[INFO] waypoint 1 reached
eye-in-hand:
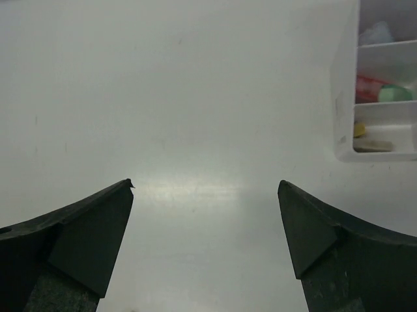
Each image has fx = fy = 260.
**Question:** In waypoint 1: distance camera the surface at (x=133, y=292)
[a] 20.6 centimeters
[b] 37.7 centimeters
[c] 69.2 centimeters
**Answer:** [b]

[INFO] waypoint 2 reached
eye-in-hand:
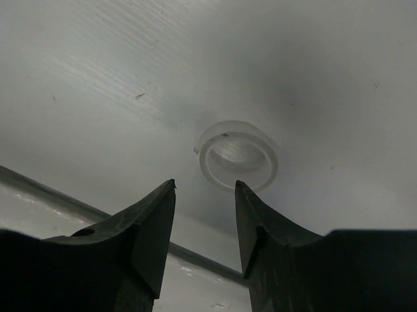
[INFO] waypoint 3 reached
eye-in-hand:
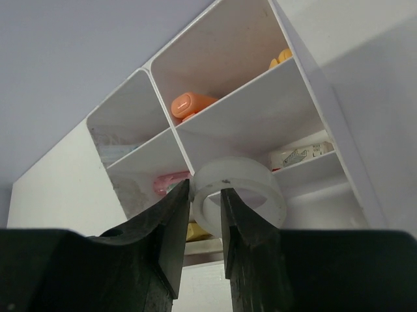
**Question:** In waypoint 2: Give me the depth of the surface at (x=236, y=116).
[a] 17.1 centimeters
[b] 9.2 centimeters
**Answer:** [a]

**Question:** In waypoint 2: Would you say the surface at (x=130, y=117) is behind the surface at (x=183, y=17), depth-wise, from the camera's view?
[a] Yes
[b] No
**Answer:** [a]

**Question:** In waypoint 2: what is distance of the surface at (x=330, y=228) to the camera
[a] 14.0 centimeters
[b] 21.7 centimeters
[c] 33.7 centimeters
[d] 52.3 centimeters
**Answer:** [b]

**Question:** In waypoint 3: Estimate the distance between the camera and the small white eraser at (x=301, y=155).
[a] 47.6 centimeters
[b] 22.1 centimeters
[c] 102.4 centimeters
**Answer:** [b]

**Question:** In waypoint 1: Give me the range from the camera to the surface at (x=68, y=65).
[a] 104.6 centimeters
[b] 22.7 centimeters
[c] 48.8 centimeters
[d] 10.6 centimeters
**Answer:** [c]

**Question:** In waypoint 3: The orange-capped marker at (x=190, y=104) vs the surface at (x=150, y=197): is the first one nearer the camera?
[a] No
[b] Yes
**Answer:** [b]

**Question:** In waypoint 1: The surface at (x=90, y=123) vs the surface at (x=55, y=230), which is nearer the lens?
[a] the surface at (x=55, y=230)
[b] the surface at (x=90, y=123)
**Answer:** [a]

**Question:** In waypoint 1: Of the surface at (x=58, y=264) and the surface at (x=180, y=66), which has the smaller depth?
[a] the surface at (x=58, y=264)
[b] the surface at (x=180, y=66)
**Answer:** [a]

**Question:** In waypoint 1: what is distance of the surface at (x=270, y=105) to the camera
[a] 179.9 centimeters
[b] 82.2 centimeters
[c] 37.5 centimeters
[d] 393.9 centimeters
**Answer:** [c]

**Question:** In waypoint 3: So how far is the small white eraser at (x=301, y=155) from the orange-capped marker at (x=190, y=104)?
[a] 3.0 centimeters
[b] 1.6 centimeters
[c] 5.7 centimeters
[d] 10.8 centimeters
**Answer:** [d]

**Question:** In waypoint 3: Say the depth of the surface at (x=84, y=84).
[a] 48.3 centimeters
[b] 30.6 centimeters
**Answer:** [a]

